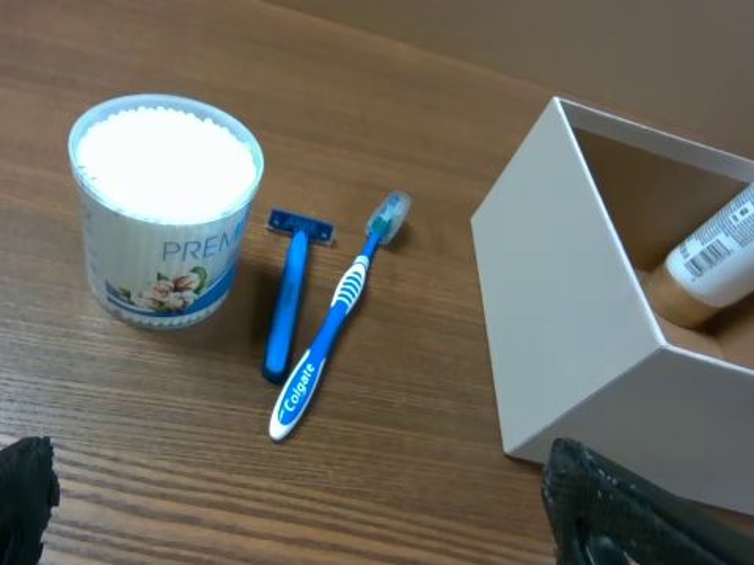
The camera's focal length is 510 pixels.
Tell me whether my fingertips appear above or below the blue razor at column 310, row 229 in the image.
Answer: Below
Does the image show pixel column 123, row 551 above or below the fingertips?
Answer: Below
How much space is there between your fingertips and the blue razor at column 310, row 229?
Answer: Approx. 229mm
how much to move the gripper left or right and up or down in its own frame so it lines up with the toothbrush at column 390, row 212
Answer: Right 54mm and down 29mm
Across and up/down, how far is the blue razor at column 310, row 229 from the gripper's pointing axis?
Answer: Right 4mm and down 36mm
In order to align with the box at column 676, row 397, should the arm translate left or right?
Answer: Right
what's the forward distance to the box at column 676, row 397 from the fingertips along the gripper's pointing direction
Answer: Approx. 84mm
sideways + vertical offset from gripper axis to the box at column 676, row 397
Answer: Right 143mm and down 52mm
